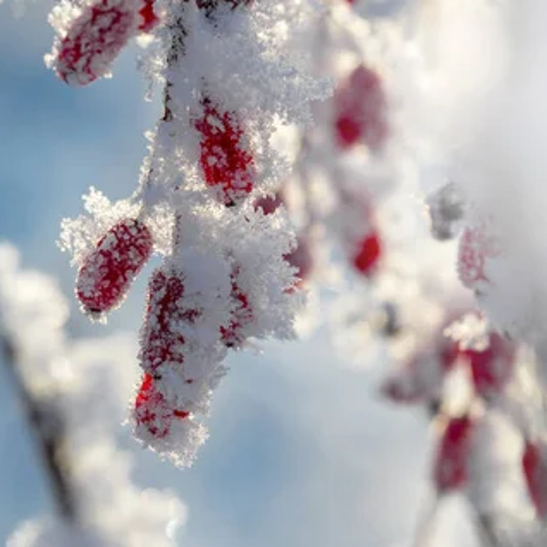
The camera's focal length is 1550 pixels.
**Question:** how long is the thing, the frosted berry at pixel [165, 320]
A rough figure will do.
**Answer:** 0.01 meters

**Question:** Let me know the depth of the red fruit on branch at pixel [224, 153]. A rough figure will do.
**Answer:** 0.14 meters

